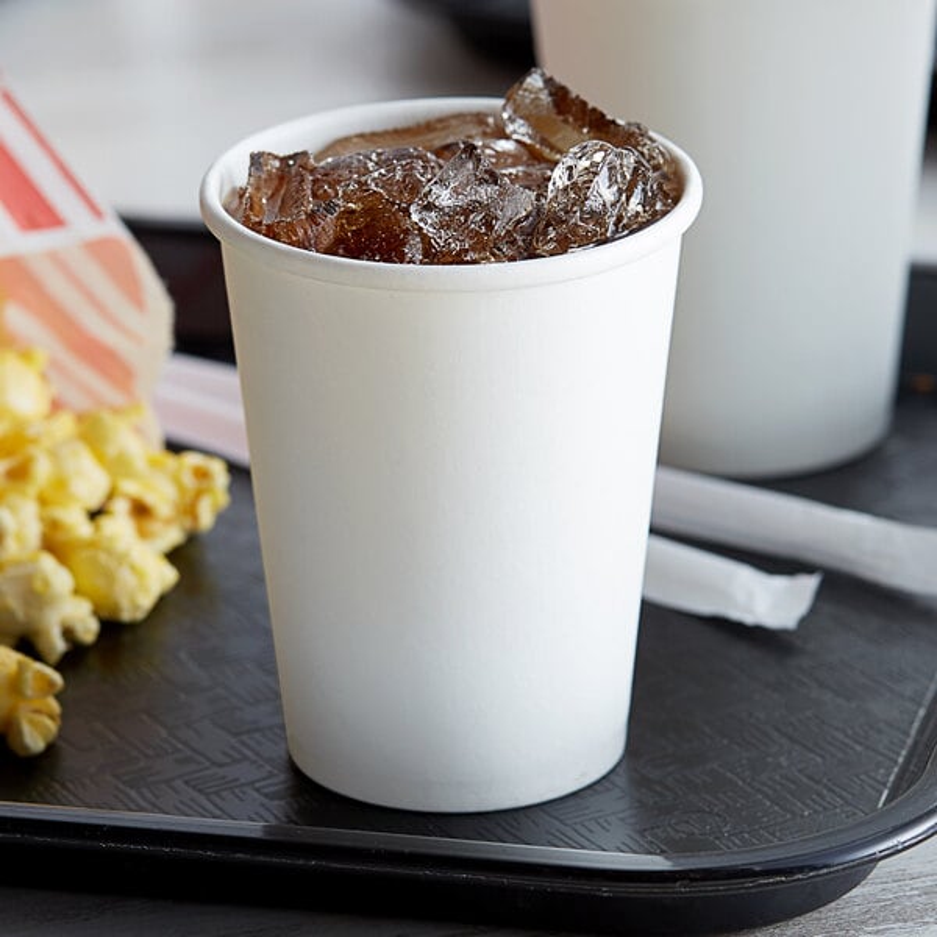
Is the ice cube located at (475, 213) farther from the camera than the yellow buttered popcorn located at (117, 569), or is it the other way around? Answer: The yellow buttered popcorn
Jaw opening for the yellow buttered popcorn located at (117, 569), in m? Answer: 0.022 m
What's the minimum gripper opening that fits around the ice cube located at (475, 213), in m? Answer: 0.020 m
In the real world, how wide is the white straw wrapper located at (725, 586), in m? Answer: 0.013 m
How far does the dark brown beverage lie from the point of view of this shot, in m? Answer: 0.460 m
